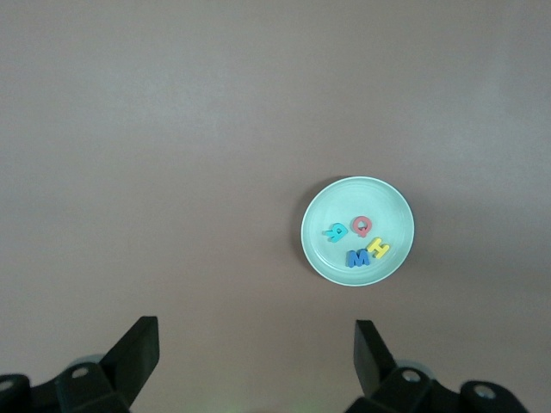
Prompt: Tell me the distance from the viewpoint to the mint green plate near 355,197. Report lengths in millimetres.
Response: 594 millimetres, roughly.

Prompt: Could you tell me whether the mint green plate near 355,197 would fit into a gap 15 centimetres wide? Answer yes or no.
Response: No.

